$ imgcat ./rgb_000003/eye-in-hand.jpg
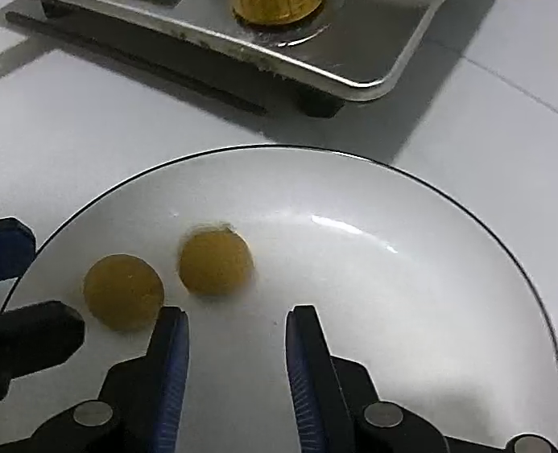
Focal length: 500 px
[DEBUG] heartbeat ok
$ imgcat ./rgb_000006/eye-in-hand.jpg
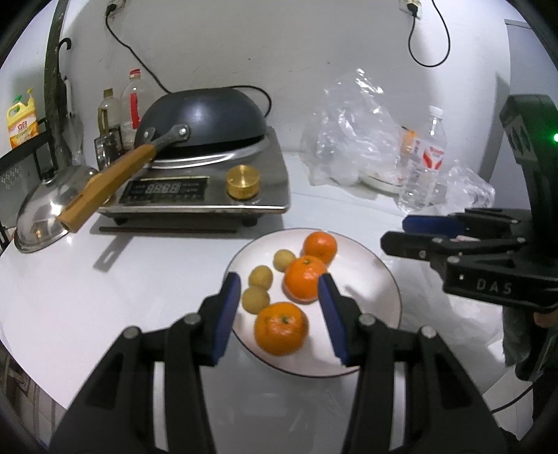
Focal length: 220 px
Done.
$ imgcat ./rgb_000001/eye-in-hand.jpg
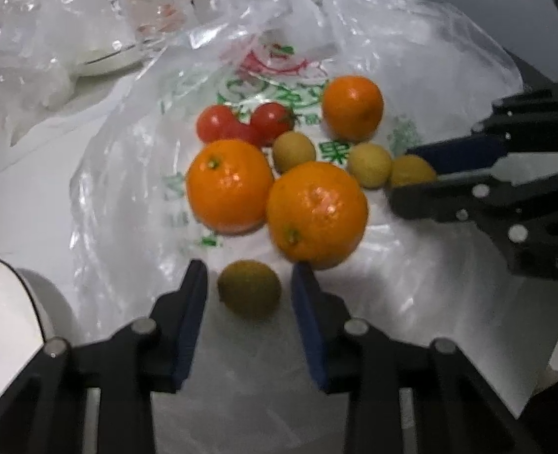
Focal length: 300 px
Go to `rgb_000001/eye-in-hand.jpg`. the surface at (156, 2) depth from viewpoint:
18.6 centimetres
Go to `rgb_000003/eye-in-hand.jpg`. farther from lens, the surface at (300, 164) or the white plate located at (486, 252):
the surface at (300, 164)
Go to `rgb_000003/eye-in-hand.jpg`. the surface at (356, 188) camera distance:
18.5 centimetres
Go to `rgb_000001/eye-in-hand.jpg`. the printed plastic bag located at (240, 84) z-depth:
20.9 centimetres
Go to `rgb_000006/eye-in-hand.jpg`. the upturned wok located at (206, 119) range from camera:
31.8 centimetres
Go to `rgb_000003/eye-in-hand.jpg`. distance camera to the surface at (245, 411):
15.1 centimetres
